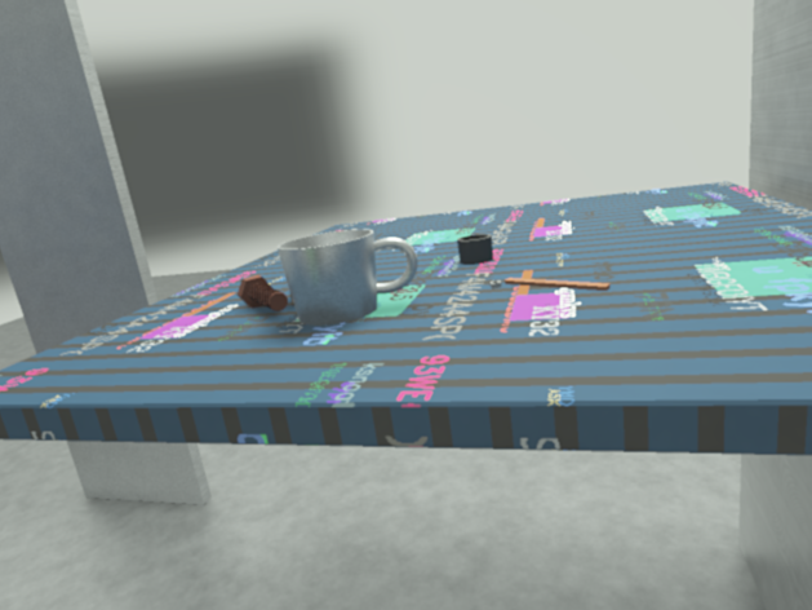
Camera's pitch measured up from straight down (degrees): 75
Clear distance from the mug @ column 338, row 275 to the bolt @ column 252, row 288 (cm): 1.3
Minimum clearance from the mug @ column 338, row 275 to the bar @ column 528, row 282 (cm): 9.0
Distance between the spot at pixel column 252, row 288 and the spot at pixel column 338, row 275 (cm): 14.6
